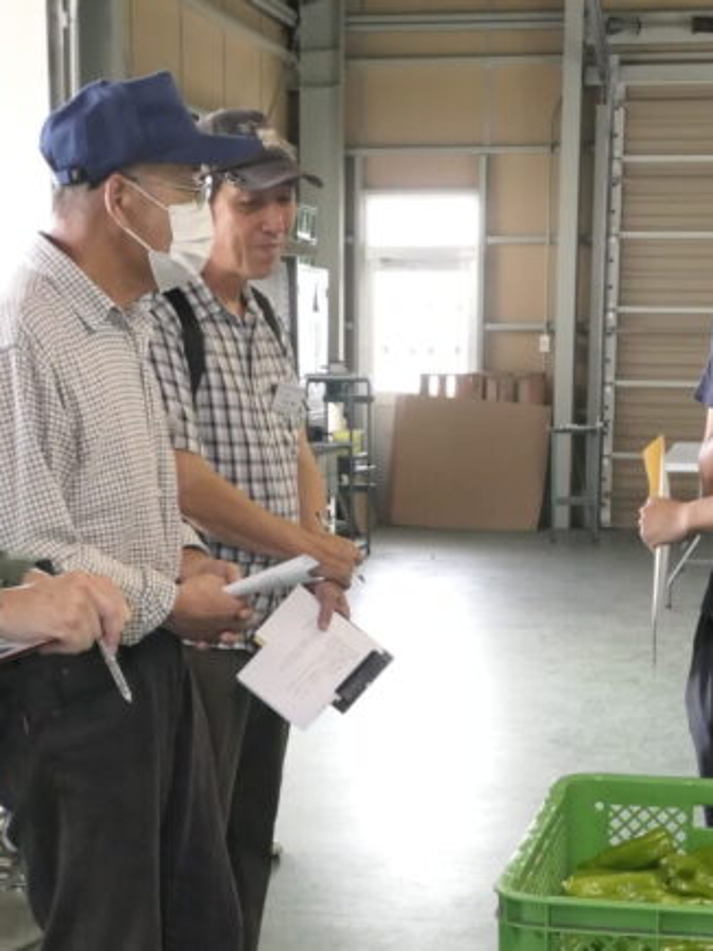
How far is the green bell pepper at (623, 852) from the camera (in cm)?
128.4
